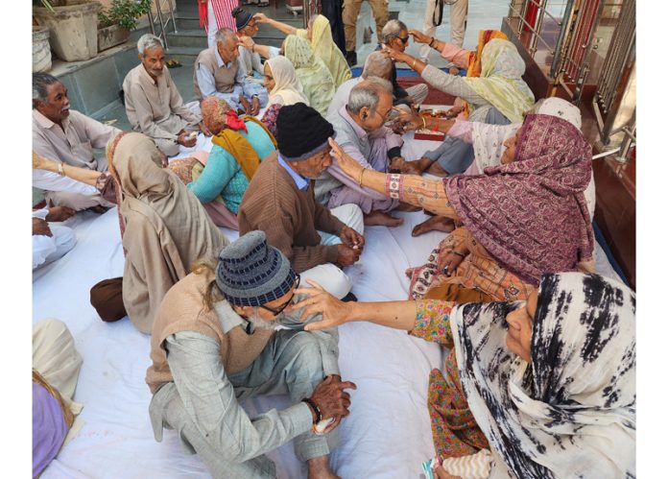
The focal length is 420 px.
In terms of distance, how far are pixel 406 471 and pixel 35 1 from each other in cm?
662

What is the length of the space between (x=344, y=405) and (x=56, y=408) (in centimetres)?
125

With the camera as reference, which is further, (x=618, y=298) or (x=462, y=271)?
(x=462, y=271)

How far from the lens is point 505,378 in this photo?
134 centimetres

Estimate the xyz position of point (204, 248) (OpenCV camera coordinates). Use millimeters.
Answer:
(-696, 47, 2258)

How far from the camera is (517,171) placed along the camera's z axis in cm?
197

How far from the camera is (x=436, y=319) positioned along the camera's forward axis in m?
1.63

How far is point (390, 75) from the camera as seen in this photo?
4.16 meters

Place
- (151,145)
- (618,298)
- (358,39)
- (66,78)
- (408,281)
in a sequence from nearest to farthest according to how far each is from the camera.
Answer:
1. (618,298)
2. (151,145)
3. (408,281)
4. (66,78)
5. (358,39)

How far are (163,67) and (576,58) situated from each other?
4.24m

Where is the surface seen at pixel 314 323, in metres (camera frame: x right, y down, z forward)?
(-0.07, 0.32, 1.58)

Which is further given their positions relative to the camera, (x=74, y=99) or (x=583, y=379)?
(x=74, y=99)

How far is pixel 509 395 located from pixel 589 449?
0.25m

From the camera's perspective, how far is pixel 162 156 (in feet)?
7.60

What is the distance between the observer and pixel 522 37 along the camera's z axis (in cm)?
573

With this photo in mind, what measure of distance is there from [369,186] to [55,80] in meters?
2.43

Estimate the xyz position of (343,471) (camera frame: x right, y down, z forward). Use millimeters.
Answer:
(38, 971, 1751)

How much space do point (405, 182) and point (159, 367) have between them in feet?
4.82

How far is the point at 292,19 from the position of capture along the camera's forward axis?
7.60 m

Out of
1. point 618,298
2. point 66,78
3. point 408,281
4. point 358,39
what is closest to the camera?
point 618,298

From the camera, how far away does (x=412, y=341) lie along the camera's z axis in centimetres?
228

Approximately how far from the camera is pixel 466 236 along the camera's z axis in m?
2.38

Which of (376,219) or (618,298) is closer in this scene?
(618,298)
